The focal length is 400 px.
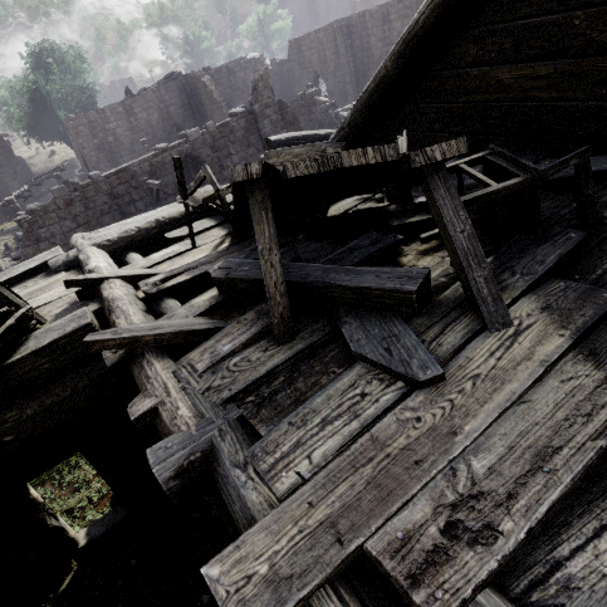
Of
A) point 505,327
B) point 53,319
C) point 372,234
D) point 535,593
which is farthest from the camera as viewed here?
point 53,319

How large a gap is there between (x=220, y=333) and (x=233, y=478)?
131 cm

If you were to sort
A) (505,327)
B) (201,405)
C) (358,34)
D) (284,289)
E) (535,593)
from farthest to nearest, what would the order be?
(358,34) > (284,289) > (201,405) > (505,327) > (535,593)

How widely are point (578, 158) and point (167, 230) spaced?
5.00 m

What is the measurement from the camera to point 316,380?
2419 mm

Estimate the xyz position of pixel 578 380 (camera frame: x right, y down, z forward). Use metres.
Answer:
(1.30, 0.37, 1.93)

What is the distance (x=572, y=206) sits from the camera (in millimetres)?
3315

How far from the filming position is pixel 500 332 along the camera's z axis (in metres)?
2.26

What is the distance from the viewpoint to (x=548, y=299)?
238 cm

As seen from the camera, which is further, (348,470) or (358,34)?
(358,34)

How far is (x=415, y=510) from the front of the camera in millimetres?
1598

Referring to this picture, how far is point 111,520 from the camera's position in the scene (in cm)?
816

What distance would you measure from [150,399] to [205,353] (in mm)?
499

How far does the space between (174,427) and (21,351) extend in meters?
2.20

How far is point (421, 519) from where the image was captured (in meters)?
1.56

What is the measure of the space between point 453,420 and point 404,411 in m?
0.23

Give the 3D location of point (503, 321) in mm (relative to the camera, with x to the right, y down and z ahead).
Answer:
(1117, 107, 2289)

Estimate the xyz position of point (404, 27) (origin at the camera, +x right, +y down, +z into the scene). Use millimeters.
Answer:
(6643, -18244, 28547)

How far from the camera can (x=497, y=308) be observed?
7.60 ft

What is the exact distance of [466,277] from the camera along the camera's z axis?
240cm

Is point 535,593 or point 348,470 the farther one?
point 348,470

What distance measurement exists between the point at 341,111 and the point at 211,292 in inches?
865

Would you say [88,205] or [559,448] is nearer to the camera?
[559,448]
